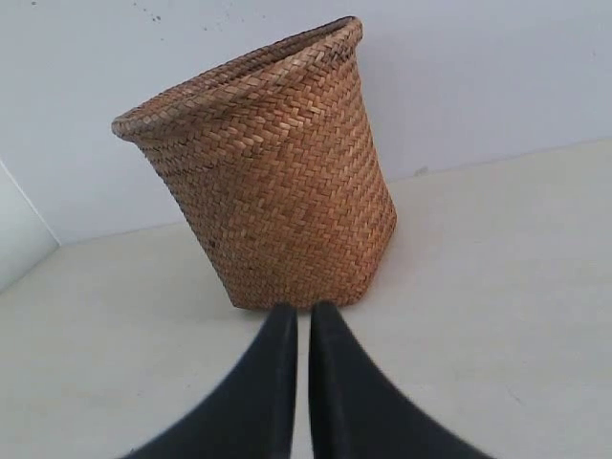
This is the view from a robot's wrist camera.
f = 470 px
[INFO] more distant of the surface at (493, 369) / the surface at (170, 243): surface at (170, 243)
[INFO] the surface at (406, 271) depth value (millimetres): 464
[INFO] estimated depth of the surface at (329, 88) (millimetres): 395
